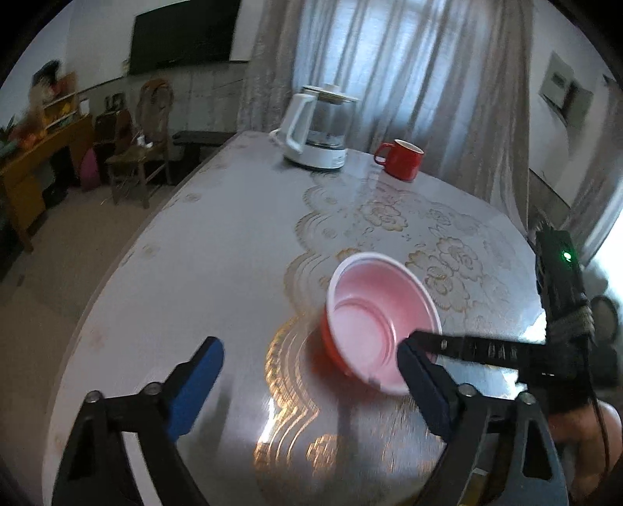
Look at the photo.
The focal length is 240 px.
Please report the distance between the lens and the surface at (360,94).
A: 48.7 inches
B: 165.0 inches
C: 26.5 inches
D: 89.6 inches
A: 48.7 inches
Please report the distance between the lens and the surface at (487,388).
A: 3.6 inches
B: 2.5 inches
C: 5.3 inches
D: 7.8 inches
D: 7.8 inches
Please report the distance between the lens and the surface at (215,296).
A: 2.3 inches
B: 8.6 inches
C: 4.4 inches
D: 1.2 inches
B: 8.6 inches
